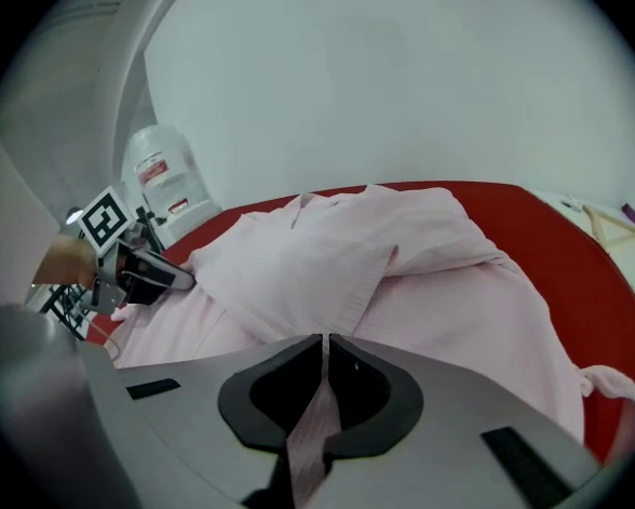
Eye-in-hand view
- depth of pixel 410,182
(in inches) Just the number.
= 15.4
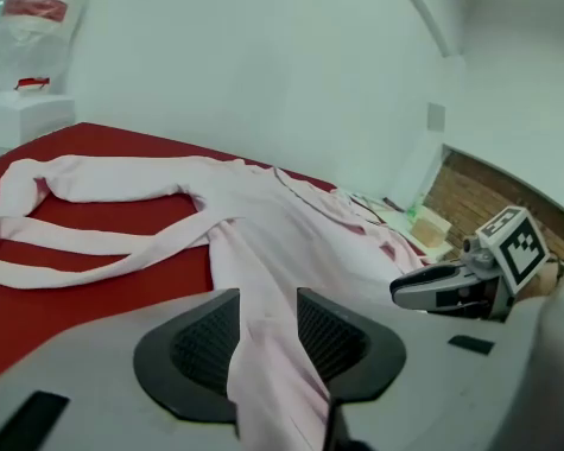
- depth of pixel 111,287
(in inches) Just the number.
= 4.6
